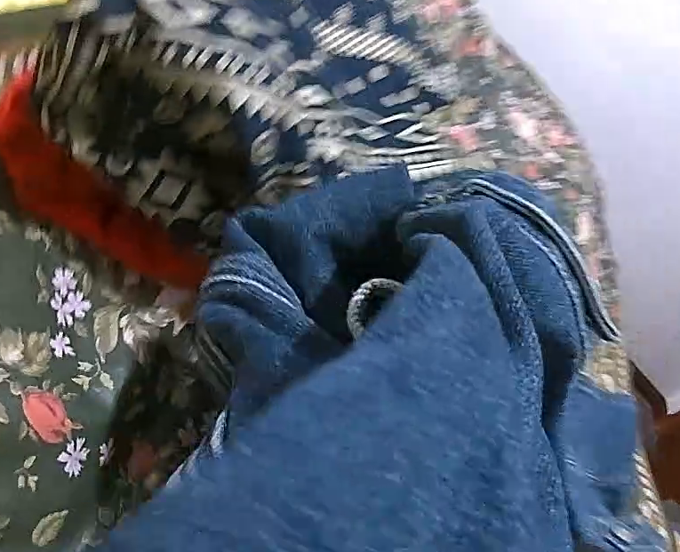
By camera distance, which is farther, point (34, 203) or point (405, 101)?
point (405, 101)

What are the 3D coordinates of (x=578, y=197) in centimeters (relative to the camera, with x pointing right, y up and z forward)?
(30.2, 10.9, 65.6)

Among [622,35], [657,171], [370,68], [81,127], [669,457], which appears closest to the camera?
[81,127]

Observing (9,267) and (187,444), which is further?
(187,444)

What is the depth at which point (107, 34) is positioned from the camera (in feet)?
0.52

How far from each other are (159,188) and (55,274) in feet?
0.21

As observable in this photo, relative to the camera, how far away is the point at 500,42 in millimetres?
781

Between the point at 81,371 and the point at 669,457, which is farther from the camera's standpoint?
the point at 669,457

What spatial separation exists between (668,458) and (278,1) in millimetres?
2392

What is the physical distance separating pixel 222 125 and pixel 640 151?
5.374 feet

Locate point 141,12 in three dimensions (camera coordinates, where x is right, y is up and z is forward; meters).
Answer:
(-0.070, 0.089, 0.160)

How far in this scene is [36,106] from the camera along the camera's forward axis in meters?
0.18

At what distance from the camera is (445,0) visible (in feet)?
2.12

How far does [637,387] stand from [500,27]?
170.0 centimetres

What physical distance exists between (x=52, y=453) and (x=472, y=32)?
0.71m

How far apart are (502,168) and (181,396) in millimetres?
478

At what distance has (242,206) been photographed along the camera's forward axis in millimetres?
222

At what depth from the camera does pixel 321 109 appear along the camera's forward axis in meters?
0.23

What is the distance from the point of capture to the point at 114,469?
0.20 metres

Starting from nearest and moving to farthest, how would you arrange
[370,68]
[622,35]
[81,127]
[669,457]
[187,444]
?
[81,127], [187,444], [370,68], [622,35], [669,457]

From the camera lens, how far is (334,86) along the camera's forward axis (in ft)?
0.86

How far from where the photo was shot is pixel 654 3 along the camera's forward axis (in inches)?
46.28

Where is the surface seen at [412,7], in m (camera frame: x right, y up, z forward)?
(0.066, 0.313, 0.576)
